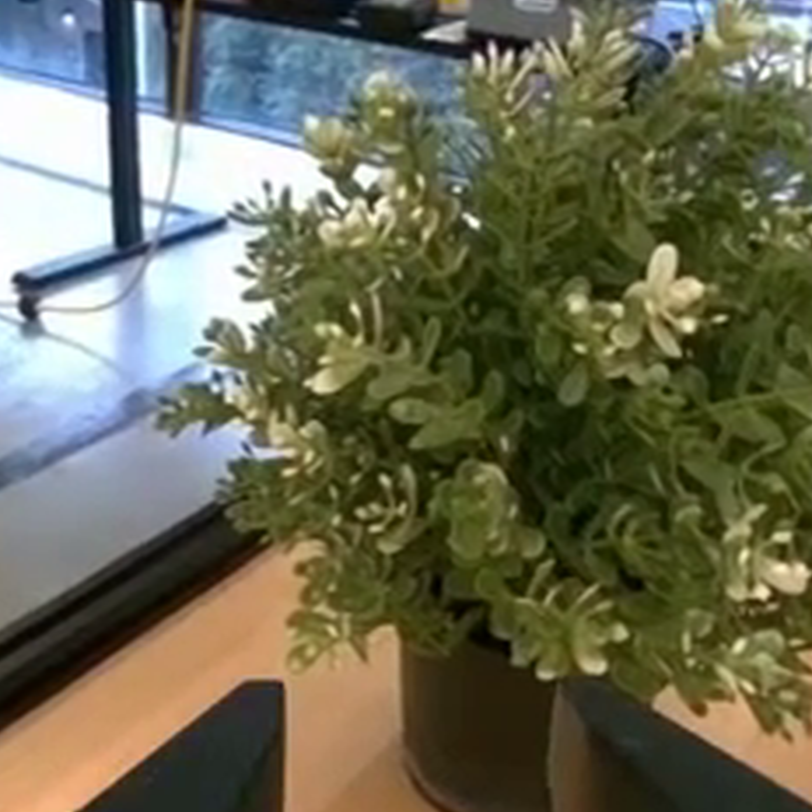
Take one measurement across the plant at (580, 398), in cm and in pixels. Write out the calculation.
True span ≈ 13.6 cm
Edges: (484, 58), (662, 688)
Span in pixels = √((662 - 484)² + (688 - 58)²) = 655 px
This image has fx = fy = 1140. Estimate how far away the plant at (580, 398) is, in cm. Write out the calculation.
Depth = focal length · true span / span in pixels = 1140 · 13.6 / 655 = 23.7 cm
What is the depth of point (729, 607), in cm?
22.8
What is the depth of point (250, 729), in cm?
9.2
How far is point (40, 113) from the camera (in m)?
3.975
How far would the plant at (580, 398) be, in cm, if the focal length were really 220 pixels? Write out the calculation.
Depth = focal length · true span / span in pixels = 220 · 13.6 / 655 = 4.6 cm
